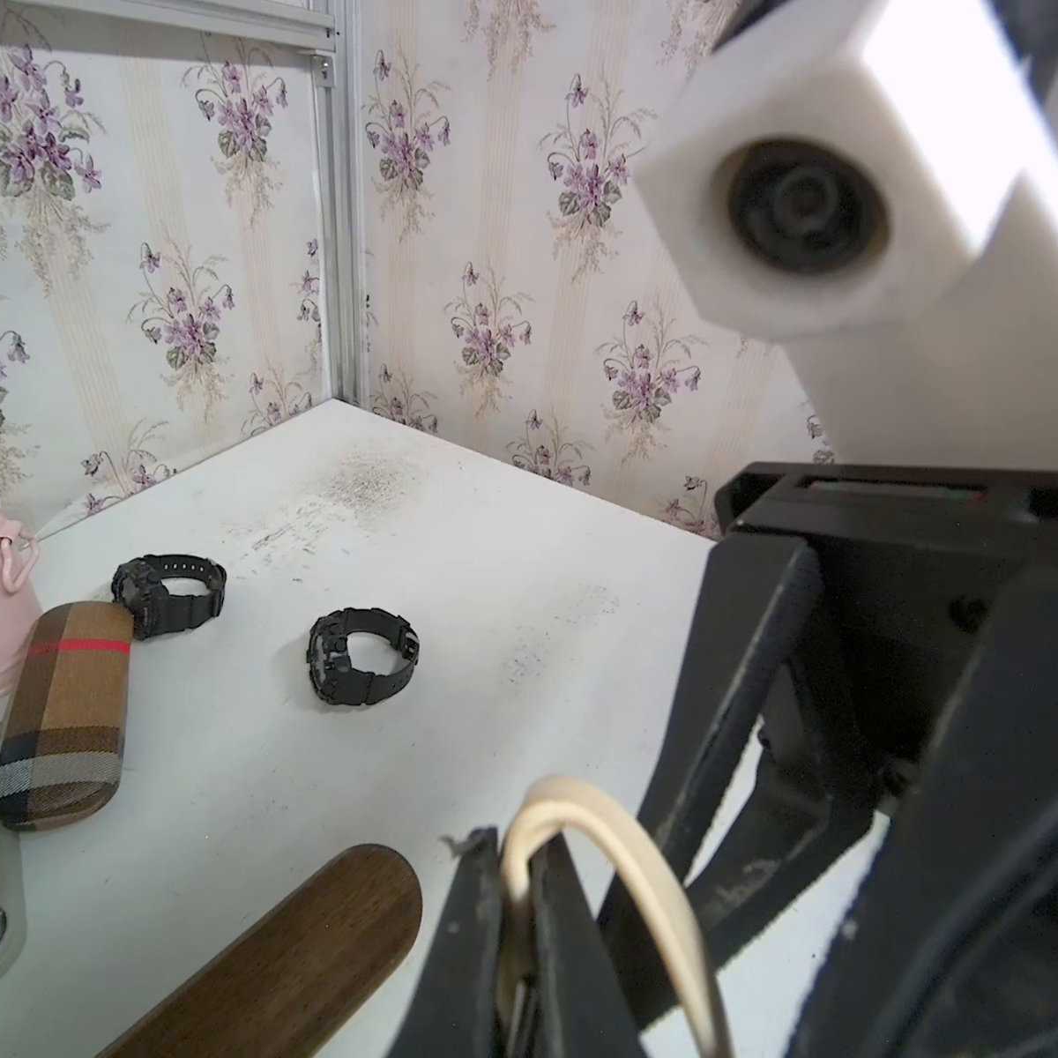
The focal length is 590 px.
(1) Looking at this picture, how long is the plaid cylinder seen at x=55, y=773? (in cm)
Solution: About 14.7 centimeters.
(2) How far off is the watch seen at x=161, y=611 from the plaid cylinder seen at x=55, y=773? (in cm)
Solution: About 12.5 centimeters.
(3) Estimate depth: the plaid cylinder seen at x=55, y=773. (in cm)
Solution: About 33.1 centimeters.
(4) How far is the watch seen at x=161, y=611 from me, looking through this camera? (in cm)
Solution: About 43.4 centimeters.
